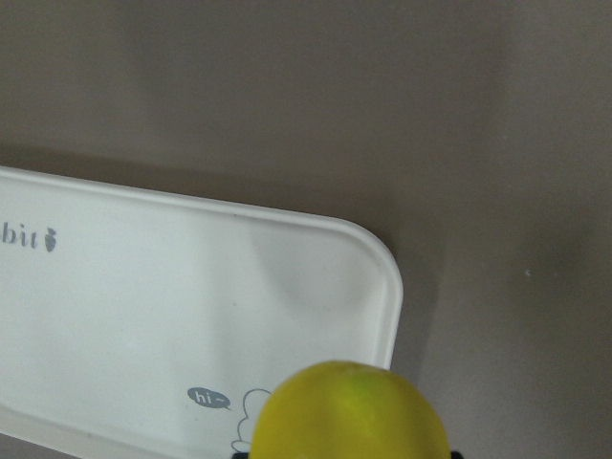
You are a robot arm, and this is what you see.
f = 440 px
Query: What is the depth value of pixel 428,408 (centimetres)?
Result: 14.3 centimetres
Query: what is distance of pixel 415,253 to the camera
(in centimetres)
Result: 20.1 centimetres
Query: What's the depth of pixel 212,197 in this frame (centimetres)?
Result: 21.4 centimetres
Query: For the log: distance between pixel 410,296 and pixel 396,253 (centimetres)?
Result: 2.4 centimetres
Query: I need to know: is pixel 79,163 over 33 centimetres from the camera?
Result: No
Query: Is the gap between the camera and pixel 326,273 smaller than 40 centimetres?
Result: Yes
